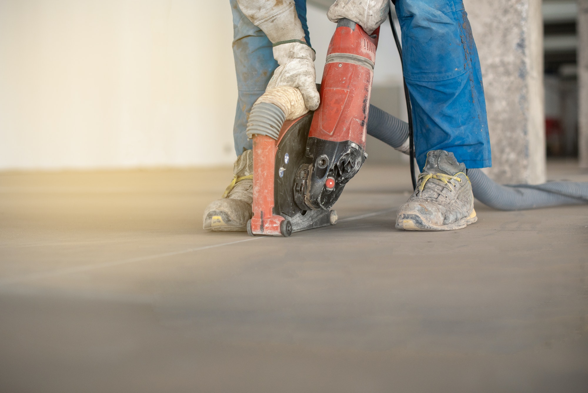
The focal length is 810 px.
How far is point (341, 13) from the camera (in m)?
2.080
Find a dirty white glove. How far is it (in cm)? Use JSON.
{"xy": [296, 71], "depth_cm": 203.9}
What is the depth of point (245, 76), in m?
2.372
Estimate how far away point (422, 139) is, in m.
2.273
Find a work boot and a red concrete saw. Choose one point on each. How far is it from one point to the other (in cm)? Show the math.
Work boot: at (439, 197), depth ≈ 212.3 cm
Red concrete saw: at (317, 144), depth ≈ 204.3 cm
Offset across the image ≈ 34.8 cm
Depth offset = 212.3 - 204.3 = 8.0 cm
Total distance = √(offset across the image² + depth offset²) = √(34.8² + 8.0²) = 35.7 cm
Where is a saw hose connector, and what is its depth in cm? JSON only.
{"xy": [274, 111], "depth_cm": 190.4}
